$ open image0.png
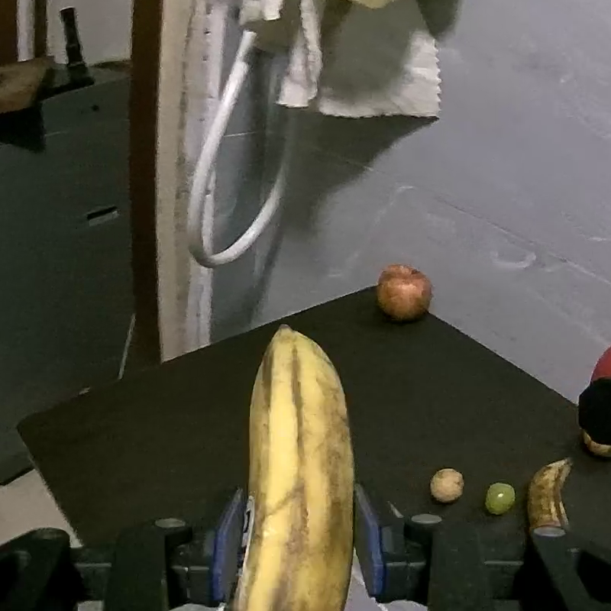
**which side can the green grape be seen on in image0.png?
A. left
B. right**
B. right

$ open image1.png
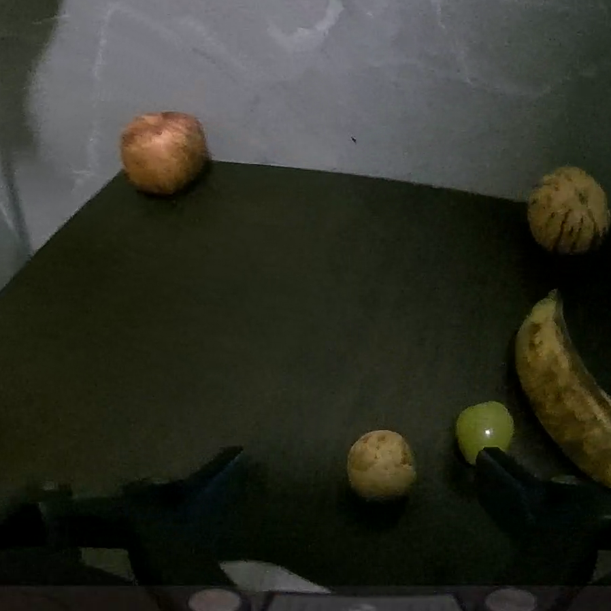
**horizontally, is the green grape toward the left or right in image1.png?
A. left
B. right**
B. right

